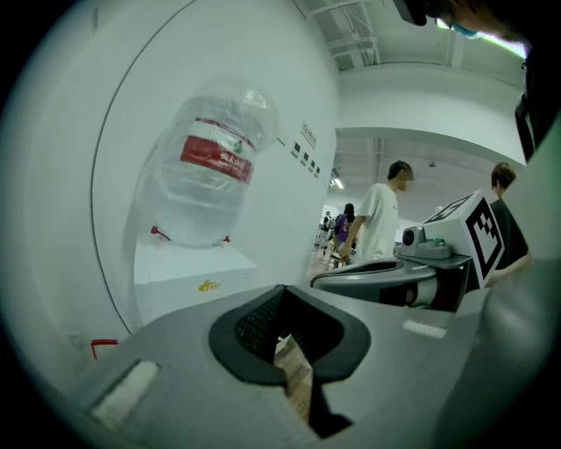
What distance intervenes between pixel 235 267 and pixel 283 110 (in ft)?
2.823

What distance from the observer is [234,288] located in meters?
0.305

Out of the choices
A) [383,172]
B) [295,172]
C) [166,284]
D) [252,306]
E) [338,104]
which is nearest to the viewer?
[252,306]

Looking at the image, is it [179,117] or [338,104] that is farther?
[338,104]

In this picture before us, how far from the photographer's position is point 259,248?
76.7 cm

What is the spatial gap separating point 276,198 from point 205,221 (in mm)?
555

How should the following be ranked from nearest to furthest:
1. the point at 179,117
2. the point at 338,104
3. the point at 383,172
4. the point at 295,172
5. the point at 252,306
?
the point at 252,306, the point at 179,117, the point at 295,172, the point at 338,104, the point at 383,172

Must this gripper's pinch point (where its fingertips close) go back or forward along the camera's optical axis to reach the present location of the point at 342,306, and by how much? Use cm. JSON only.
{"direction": "back", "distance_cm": 4.6}

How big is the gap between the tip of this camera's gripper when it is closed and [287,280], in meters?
1.168

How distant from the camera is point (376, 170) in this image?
155.84 inches

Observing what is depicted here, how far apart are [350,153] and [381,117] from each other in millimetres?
2934

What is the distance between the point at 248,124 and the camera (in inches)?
10.16

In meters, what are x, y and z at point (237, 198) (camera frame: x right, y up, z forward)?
(-0.109, 0.059, 0.314)

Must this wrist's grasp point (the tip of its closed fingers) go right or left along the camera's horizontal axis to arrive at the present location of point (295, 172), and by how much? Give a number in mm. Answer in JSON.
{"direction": "right", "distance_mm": 86}

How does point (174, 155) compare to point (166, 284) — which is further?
point (174, 155)

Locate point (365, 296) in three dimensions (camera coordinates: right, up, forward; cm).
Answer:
(6.0, -5.4, 8.0)

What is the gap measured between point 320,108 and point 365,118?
2.092ft

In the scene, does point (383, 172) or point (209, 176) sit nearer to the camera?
point (209, 176)

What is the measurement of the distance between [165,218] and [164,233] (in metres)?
0.050

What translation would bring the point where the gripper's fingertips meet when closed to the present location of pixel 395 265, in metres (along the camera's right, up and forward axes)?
(0.112, 0.008, 0.001)

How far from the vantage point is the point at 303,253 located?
1.317 m

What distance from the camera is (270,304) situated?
0.270 feet

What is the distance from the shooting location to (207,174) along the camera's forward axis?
0.758ft

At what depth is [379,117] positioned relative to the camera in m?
1.040

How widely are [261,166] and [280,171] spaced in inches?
6.27

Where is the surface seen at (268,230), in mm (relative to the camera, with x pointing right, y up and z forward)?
(-83, -47, 794)

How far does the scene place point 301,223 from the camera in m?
1.132
